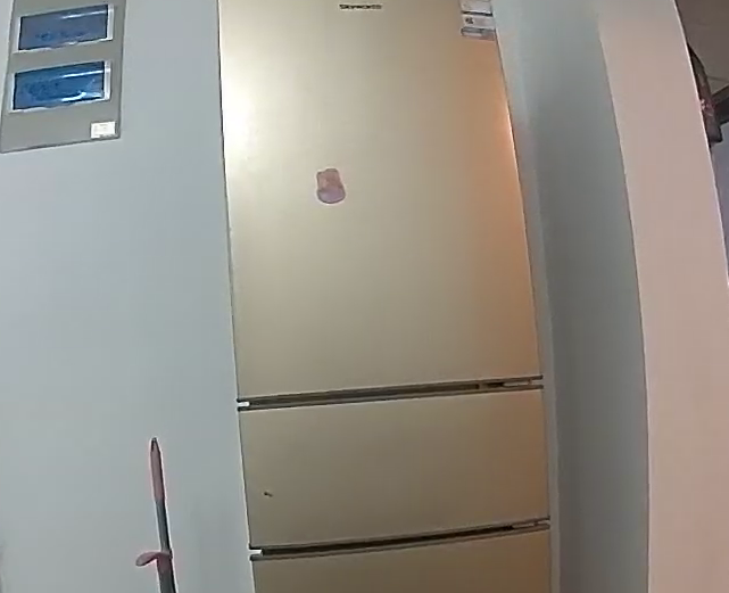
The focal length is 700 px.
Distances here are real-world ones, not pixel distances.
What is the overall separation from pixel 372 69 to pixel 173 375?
0.844m

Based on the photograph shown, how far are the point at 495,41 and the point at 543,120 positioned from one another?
1.693 feet

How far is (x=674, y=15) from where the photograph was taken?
144.6 centimetres

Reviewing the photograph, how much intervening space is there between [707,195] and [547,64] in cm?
54.5

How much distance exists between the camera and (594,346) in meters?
1.527

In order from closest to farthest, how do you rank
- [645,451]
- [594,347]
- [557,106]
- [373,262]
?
1. [373,262]
2. [645,451]
3. [594,347]
4. [557,106]

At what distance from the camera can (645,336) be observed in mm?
1318

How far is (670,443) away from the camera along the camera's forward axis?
1.293 metres

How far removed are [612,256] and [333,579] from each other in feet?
2.885

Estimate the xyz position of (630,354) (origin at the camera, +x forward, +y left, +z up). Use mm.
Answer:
(1374, -551, -105)

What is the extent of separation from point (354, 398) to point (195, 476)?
63.0 centimetres

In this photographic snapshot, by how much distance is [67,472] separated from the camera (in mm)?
1534

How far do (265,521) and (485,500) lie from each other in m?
0.375

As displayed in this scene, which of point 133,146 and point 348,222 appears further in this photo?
point 133,146

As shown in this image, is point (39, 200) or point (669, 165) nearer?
point (669, 165)

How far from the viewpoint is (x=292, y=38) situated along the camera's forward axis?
1.227 meters

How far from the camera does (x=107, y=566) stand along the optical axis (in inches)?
59.49

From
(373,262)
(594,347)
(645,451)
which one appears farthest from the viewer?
(594,347)

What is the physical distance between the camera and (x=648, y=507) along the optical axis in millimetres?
1277

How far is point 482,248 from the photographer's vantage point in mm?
1214

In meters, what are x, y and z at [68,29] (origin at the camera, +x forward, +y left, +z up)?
(1.703, 0.783, 0.764)

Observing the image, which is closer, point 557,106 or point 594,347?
point 594,347

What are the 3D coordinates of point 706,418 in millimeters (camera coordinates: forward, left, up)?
(1312, -712, -225)
